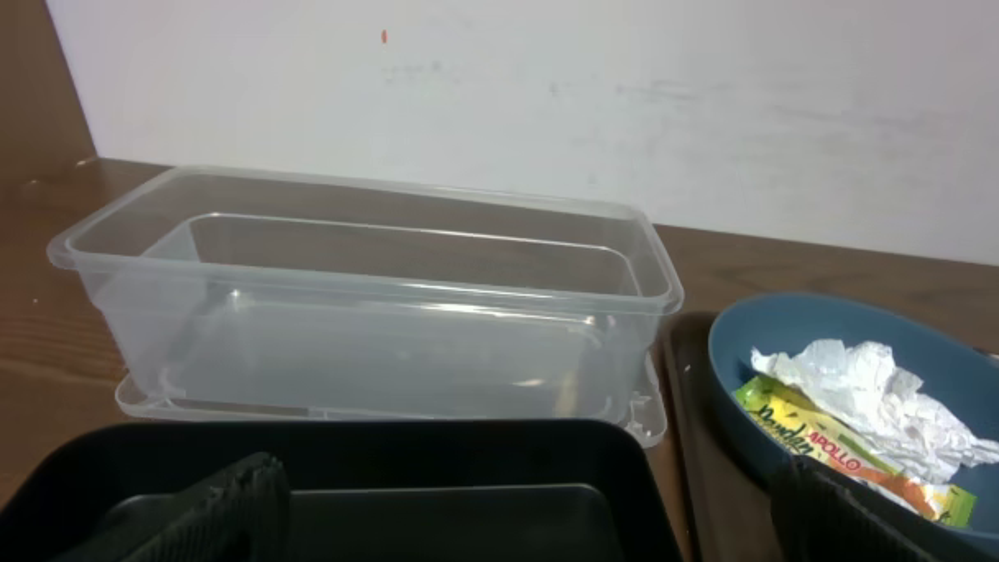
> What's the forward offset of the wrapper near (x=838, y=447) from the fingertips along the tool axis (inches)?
Along the gripper's pointing direction, the wrapper near (x=838, y=447) lies ahead of the fingertips by 6.7 inches.
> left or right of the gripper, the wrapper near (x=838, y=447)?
Relative to the end effector, the wrapper near (x=838, y=447) falls on the right.
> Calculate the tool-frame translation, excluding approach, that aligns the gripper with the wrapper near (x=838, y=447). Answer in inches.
In the end effector's frame, pointing the fingers straight at the wrapper near (x=838, y=447) calls for a shift of 7.1 inches right and 5.7 inches down.
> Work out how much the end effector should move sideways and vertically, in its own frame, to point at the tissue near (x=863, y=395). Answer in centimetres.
To line the gripper up with the tissue near (x=863, y=395) in its own frame, it should move 21.3 centimetres right and 13.3 centimetres down.
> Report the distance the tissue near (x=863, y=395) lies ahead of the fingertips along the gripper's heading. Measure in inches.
In the pointing direction, the distance still to close between the jaws and the tissue near (x=863, y=395) is 8.1 inches.
